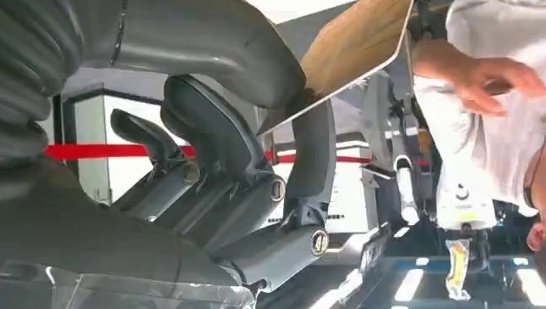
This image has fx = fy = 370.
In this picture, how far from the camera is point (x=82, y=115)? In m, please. ~3.12 metres.
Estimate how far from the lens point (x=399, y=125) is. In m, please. ~2.02 metres.
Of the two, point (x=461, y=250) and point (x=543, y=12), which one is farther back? Point (x=461, y=250).
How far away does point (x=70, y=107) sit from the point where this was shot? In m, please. ~3.19 metres.
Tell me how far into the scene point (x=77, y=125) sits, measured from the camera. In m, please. ~3.14 metres.
